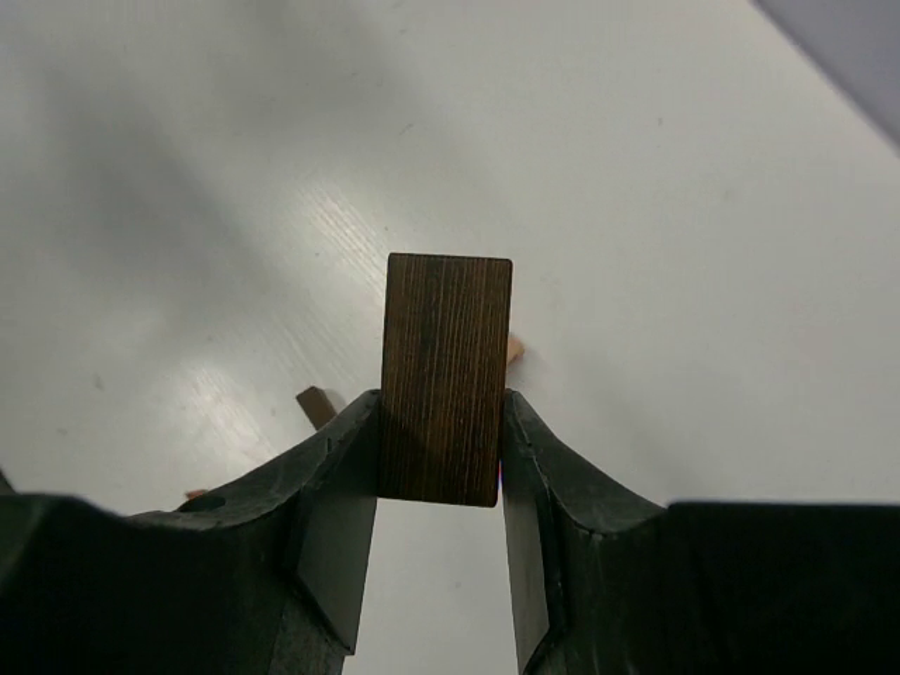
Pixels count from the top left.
the dark brown block at pixel [445, 303] measured width: 2.9 centimeters
object length the dark brown block at pixel [445, 303]: 5.8 centimeters
